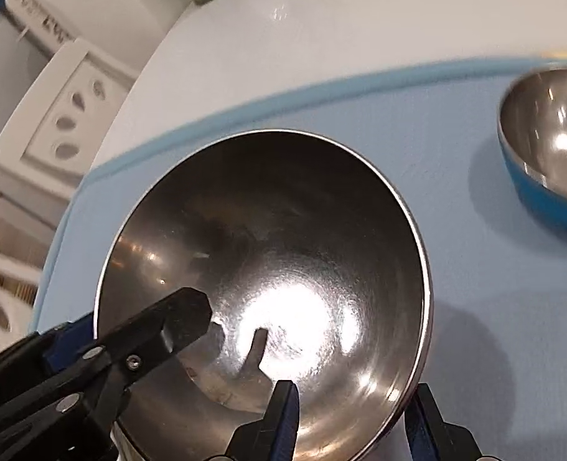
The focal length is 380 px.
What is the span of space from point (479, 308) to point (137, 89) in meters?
0.71

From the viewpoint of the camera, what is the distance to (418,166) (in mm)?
284

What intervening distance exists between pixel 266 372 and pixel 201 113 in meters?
0.41

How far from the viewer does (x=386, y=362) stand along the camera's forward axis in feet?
0.40

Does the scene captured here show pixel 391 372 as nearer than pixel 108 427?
No

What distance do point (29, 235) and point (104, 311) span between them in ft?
3.68

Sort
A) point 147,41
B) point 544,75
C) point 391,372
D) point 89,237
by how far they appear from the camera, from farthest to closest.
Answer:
point 147,41
point 89,237
point 544,75
point 391,372

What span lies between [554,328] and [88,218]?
53.6 centimetres

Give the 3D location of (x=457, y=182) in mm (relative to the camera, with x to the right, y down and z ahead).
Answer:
(126, -38, 261)

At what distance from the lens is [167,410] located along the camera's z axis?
13.1cm

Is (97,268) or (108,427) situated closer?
(108,427)

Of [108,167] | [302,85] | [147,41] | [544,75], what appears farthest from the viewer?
[147,41]

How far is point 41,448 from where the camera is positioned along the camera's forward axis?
63 millimetres

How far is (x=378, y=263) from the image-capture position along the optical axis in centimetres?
13.0

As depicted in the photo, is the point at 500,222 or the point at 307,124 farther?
the point at 307,124

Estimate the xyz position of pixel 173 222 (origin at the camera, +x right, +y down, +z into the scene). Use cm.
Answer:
(-4.5, -0.4, 15.3)

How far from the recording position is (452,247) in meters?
0.24

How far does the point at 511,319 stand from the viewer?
199 mm

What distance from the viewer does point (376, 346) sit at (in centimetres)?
12.9

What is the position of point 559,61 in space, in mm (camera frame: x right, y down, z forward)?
(248, -176, 272)

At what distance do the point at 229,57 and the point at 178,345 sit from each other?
52.5 centimetres

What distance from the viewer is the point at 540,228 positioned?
8.49 inches
